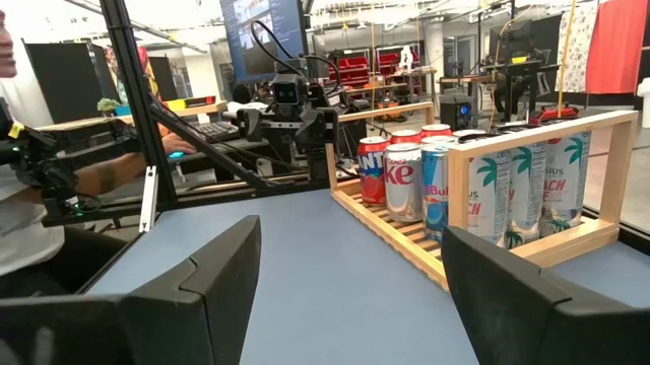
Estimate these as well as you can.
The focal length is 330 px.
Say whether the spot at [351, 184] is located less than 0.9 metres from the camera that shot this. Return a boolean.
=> true
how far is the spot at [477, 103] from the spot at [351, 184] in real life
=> 4.98 metres
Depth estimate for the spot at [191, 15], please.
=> 4.40 metres
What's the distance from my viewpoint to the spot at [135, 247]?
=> 0.57 metres
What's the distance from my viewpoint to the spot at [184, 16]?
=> 4.39 metres
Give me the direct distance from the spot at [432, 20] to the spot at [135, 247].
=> 5.40 metres
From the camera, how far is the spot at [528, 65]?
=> 4.36 metres
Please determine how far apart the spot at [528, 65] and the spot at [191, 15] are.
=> 4.54 metres
